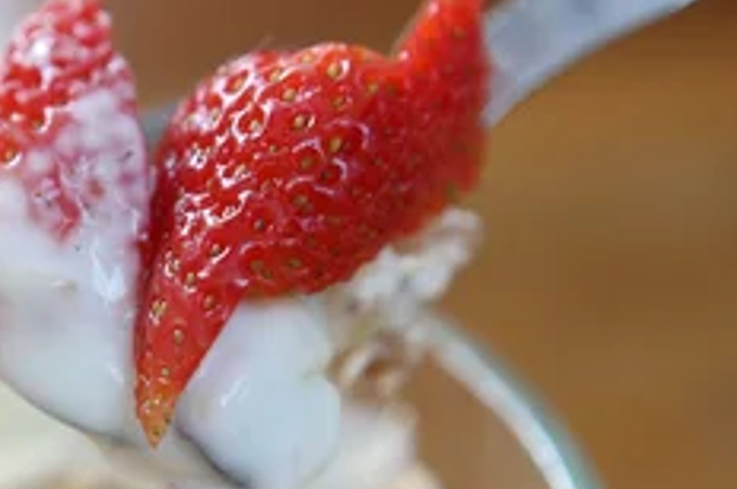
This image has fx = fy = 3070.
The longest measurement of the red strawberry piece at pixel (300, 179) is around 1.3 in.
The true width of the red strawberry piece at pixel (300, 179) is 0.6 in.
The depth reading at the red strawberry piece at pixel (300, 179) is 8.1 in.
